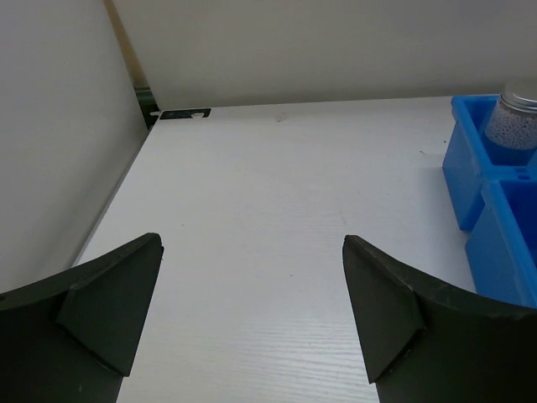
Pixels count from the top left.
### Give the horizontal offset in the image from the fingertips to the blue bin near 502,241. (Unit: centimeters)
It's 22.5cm right.

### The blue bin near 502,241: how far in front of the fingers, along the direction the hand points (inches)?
Roughly 3.3in.

